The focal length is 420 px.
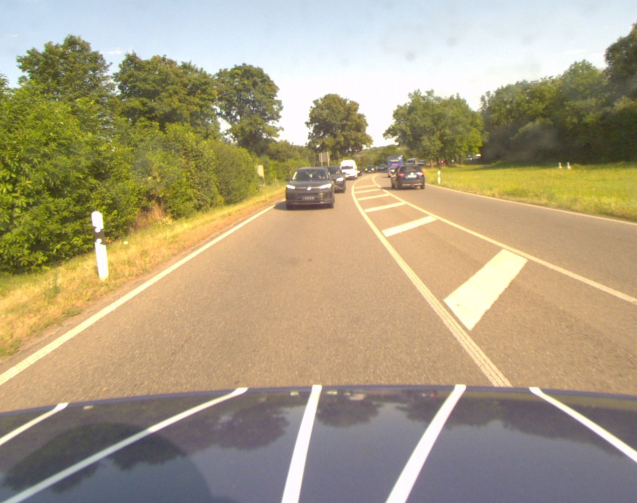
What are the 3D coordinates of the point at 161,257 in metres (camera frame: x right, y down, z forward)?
(-3.03, 0.07, 8.29)

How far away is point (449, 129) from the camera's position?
76.0 metres

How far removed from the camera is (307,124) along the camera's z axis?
74.7 meters

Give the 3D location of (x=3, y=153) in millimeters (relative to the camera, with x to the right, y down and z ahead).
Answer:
(-4721, -1466, 6152)

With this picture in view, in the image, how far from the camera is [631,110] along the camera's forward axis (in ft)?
176

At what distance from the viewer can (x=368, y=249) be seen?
8635 mm

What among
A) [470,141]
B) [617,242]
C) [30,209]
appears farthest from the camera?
[470,141]

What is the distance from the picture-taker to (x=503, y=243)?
875 cm

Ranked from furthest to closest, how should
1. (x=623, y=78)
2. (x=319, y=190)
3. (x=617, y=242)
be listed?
(x=623, y=78), (x=319, y=190), (x=617, y=242)

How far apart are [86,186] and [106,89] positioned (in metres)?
43.2

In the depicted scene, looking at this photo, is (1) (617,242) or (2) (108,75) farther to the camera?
(2) (108,75)

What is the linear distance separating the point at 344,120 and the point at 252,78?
20.8 m

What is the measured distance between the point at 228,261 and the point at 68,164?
3474 mm

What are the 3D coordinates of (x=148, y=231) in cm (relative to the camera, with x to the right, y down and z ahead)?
(-516, -66, 1287)

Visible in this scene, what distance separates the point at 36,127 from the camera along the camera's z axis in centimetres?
732

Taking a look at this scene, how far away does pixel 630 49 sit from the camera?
54735 mm

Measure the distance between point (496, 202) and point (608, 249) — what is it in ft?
31.0

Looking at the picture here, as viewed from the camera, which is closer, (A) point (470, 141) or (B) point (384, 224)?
(B) point (384, 224)

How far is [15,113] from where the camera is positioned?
21.6 ft

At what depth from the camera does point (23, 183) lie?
6.65 meters

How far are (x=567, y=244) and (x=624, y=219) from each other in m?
3.87

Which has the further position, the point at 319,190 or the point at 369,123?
the point at 369,123

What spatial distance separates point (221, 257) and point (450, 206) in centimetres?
1038
